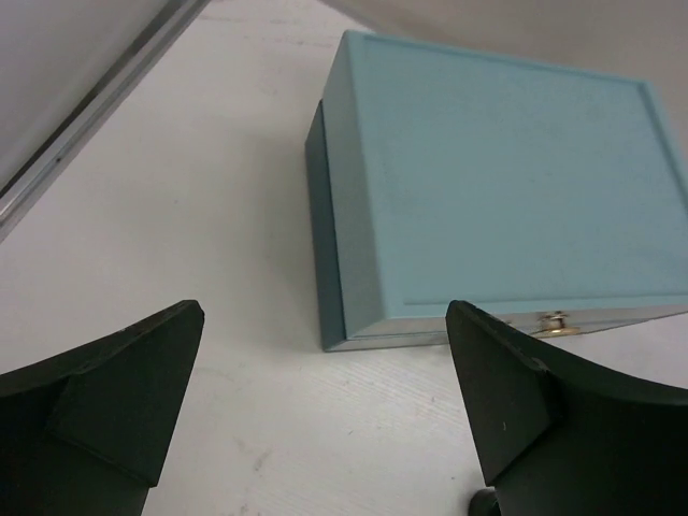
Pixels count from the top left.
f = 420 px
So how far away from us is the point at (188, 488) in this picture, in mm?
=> 333 mm.
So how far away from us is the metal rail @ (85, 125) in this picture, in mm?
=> 411 mm.
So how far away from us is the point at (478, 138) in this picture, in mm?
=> 320 mm.
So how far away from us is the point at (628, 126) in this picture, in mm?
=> 373 mm.
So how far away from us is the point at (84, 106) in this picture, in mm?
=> 438 mm.
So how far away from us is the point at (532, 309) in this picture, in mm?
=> 279 mm.
